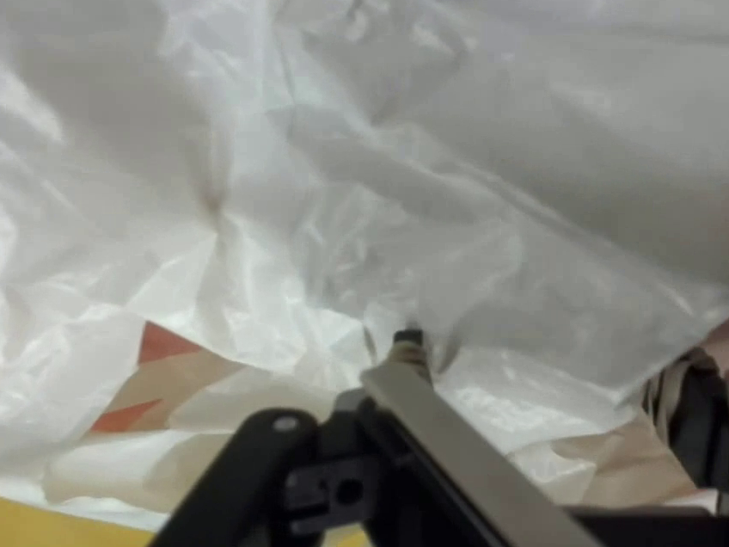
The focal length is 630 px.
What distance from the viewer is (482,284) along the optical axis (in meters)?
0.15

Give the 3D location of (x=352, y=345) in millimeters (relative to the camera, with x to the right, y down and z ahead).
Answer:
(-3, 19, 168)

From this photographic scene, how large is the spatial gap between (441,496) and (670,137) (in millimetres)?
103

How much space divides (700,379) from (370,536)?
8.0 cm

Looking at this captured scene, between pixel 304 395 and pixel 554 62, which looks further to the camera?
pixel 304 395

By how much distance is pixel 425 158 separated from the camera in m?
0.16

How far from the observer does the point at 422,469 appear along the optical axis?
95 millimetres

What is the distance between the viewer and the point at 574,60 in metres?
0.14

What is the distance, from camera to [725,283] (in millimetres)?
152

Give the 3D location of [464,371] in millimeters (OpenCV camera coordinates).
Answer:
(26, 25, 159)

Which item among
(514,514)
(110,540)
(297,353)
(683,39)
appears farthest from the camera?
(110,540)

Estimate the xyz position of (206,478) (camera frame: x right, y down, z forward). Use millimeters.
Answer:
(-23, 31, 97)

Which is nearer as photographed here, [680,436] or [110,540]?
[680,436]

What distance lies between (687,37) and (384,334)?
0.10 m

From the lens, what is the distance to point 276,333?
175 mm

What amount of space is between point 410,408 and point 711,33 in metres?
0.11

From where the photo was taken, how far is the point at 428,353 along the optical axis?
159 millimetres

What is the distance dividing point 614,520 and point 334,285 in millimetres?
95

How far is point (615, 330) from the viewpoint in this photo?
152 mm

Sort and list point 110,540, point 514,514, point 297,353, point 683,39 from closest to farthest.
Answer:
point 514,514 < point 683,39 < point 297,353 < point 110,540

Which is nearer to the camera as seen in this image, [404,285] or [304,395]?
[404,285]

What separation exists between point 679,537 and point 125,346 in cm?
15.2

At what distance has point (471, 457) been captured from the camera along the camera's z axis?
94 millimetres
